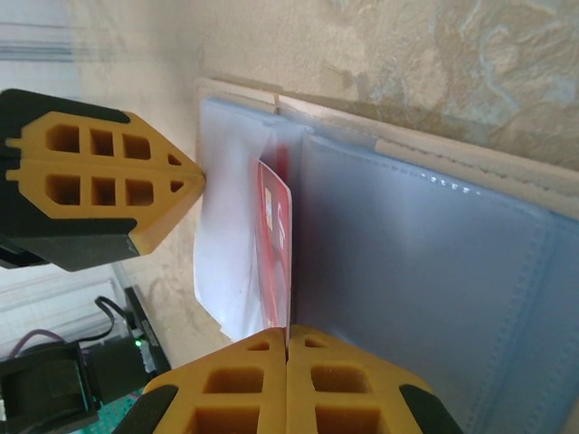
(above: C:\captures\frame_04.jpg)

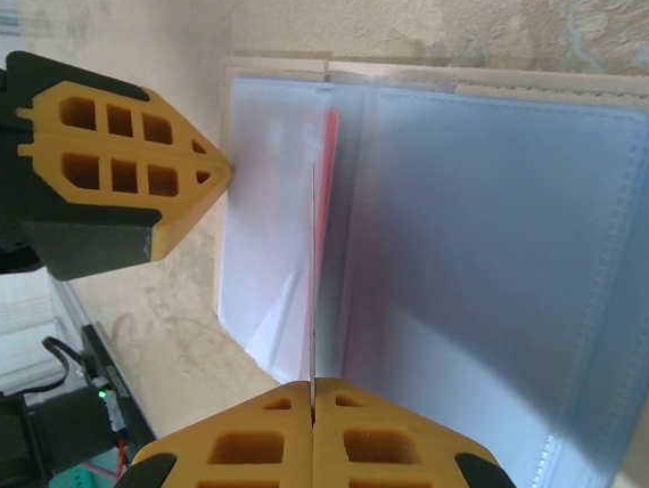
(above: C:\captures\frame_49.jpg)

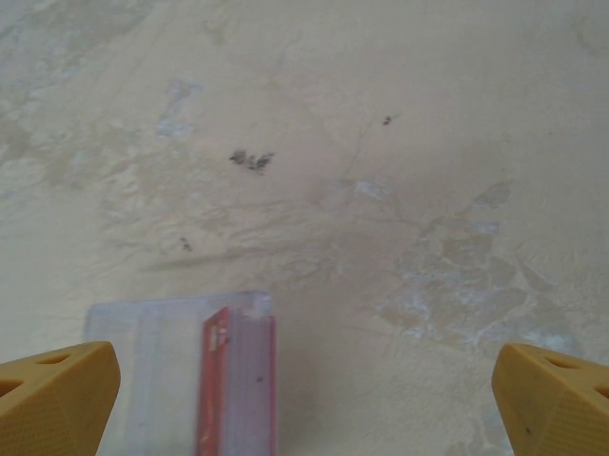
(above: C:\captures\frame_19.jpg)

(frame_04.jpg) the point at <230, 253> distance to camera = 15 centimetres
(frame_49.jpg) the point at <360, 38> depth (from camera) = 12 centimetres
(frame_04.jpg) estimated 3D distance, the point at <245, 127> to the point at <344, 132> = 4 centimetres
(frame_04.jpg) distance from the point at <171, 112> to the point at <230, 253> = 10 centimetres
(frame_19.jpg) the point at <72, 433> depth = 8 centimetres
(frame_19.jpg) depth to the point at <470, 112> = 26 centimetres
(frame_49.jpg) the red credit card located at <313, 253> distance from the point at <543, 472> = 8 centimetres
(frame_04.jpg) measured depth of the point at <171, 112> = 20 centimetres
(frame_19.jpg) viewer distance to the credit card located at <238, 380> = 14 centimetres
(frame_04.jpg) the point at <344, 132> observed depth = 9 centimetres
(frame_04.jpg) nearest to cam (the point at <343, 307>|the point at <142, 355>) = The point at <343, 307>
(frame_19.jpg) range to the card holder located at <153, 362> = 22 centimetres
